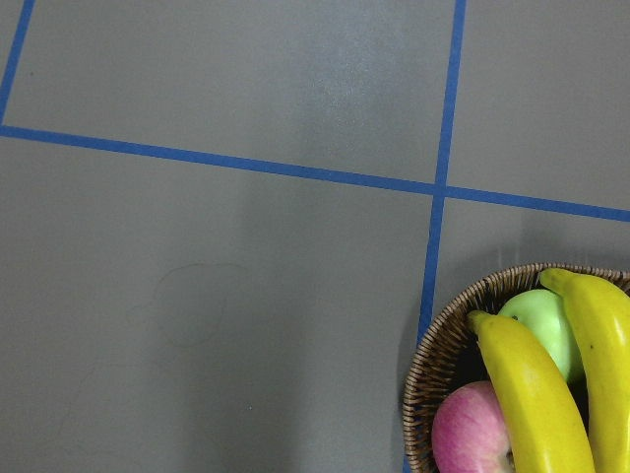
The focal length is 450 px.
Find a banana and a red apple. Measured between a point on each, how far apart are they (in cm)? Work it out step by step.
Banana: at (543, 421), depth ≈ 26.0 cm
Red apple: at (469, 433), depth ≈ 29.6 cm
Gap across the image ≈ 3.8 cm
Depth gap = 29.6 − 26.0 = 3.6 cm
Total distance = √(gap across the image² + depth gap²) = √(3.8² + 3.6²) = 5.2 cm
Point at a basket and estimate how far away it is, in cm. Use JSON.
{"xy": [447, 362], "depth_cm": 36.1}
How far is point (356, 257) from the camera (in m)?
0.39
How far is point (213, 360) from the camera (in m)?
0.38
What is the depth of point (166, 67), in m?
0.41
